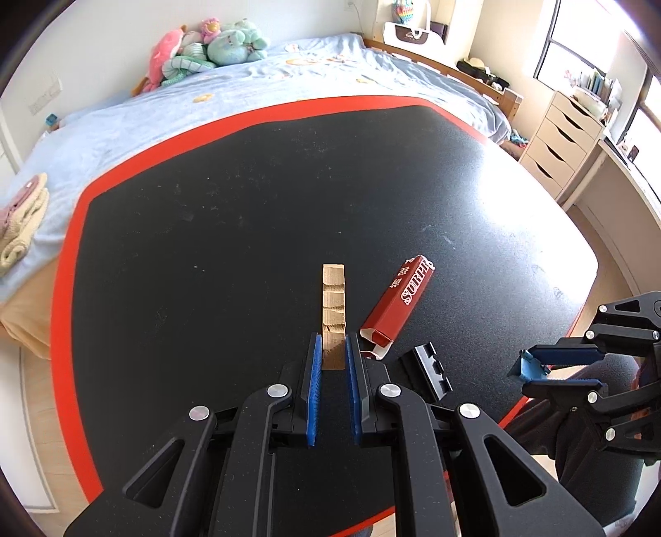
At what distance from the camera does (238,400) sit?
146 millimetres

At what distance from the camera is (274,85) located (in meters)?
0.58

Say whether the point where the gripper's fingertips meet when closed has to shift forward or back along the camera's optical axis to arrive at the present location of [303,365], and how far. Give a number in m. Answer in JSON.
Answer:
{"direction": "back", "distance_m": 0.032}

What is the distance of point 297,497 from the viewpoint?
11.6 centimetres

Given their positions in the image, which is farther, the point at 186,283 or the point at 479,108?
the point at 479,108

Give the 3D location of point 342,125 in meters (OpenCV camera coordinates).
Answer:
(0.013, -0.228, 0.326)

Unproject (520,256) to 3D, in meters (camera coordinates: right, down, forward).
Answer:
(0.209, -0.026, 0.227)

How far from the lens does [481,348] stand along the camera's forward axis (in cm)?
17.4

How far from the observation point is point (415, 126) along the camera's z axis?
1.149ft

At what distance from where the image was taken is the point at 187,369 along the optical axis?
15.2cm

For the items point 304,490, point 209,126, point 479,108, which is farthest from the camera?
point 479,108

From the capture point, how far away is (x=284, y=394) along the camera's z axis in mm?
77

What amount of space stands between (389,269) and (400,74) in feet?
3.44

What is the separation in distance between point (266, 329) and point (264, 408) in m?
0.11

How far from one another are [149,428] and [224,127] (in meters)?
0.39

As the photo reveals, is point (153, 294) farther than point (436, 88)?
No

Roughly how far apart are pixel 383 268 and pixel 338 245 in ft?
0.14

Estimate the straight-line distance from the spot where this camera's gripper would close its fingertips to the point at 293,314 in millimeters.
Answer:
58

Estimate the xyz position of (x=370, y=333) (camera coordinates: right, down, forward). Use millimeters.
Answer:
(24, 35, 164)

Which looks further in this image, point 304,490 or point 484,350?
point 484,350

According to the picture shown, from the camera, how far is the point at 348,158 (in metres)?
0.28

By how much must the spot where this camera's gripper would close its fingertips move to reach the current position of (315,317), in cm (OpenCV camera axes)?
(-1.3, -0.8, 4.9)

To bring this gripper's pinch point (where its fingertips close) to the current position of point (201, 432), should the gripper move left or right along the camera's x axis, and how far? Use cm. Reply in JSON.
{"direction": "left", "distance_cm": 3.8}

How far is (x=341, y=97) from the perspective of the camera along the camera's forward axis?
15.51 inches

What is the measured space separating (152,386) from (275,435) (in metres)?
0.14

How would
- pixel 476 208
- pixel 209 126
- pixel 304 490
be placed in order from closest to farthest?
pixel 304 490 < pixel 476 208 < pixel 209 126

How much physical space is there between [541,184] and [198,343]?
5.687 feet
